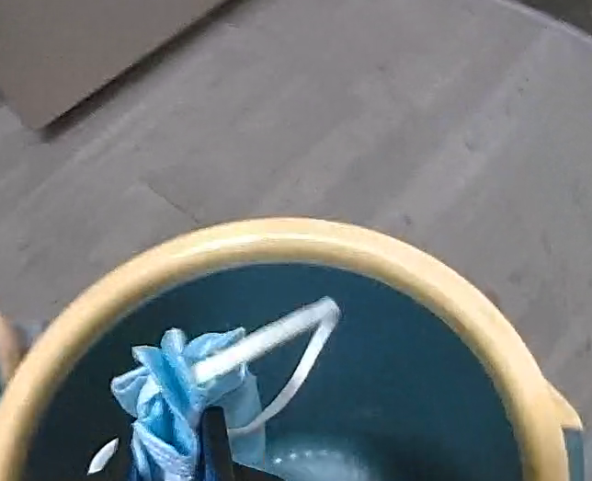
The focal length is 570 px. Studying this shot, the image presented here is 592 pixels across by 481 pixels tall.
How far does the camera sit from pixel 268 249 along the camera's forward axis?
0.277 metres

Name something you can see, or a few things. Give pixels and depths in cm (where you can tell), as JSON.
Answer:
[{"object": "open bin", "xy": [269, 237], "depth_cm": 27.6}, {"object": "crumpled blue face mask", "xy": [177, 384]}]

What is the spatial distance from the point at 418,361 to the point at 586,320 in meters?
0.316

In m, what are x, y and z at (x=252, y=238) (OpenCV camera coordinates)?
(-0.021, -0.001, 0.277)

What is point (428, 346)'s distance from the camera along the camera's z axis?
0.269 metres

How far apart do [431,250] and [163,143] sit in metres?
0.372

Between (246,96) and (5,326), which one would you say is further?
(246,96)

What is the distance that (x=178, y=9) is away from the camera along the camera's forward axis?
804mm

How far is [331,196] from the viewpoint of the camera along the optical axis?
63.1 cm

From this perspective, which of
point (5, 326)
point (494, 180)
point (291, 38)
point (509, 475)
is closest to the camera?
point (509, 475)

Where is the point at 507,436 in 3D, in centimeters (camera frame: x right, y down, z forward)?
(9.3, 7.9, 21.8)

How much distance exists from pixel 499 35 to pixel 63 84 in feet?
2.062

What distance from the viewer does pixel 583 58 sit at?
71.2 centimetres

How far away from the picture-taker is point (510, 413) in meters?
0.216

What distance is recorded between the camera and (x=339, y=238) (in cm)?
26.9

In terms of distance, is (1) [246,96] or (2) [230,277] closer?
(2) [230,277]

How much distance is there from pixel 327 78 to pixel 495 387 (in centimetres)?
58.9

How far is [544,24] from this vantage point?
76.4 cm
